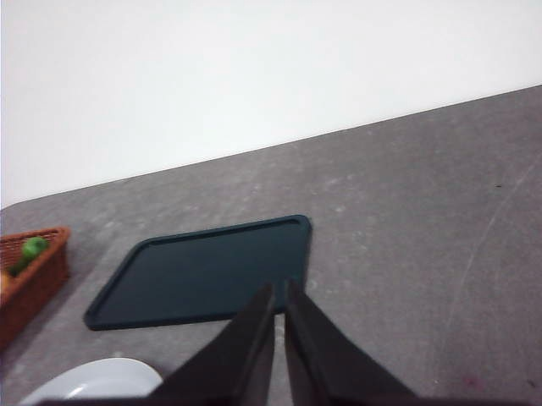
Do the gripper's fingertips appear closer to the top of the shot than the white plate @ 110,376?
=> yes
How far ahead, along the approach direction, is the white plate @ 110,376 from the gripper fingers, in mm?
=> 174 mm
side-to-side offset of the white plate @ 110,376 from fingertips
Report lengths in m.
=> 0.158 m to the left
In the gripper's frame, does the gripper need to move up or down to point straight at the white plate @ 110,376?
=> down
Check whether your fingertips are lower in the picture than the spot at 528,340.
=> no
